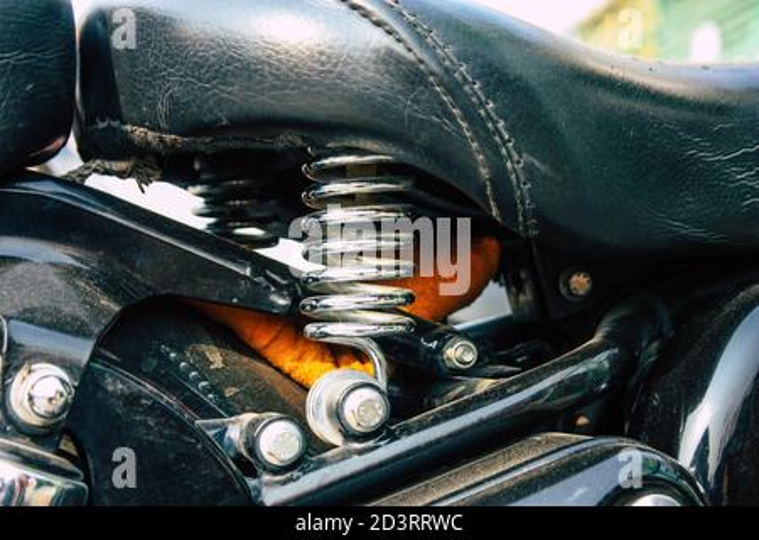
Q1. The curved metal tube at (479, 414) width?
A) 3 centimeters
B) 4 centimeters
A1. A)

Q2. I'm wondering how far the coil spring at (365, 255) is from the curved metal tube at (479, 414).
A) 27 centimeters
B) 19 centimeters
C) 13 centimeters
D) 39 centimeters
A2. C)

Q3. how wide would u say the screw head at (41, 395) is
Roughly is fine.
A3. 4 centimeters

Q4. Find the true width of the hex bolt at (346, 407).
A) 5 centimeters
B) 2 centimeters
C) 3 centimeters
A4. A)

